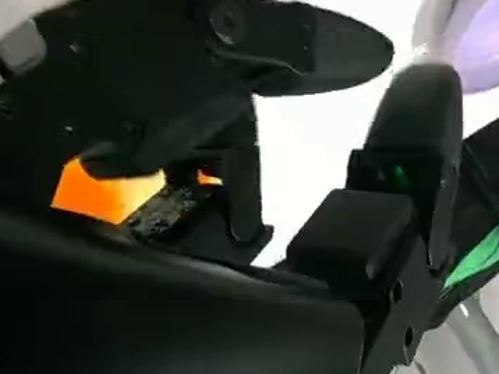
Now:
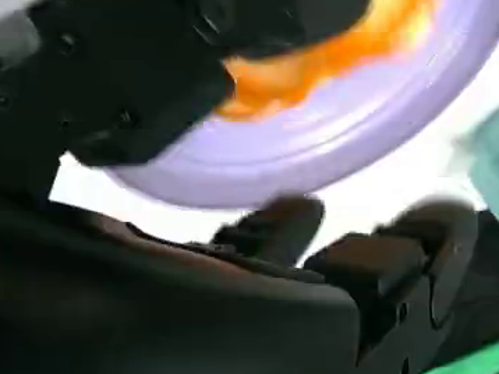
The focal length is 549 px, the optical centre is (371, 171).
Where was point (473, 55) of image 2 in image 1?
out of view
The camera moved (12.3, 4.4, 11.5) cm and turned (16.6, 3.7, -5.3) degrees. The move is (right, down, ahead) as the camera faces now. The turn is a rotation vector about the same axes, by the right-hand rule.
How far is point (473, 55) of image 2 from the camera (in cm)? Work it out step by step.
Same point in image 1: out of view, so can't triangulate
Estimated depth ≈ 27.9 cm
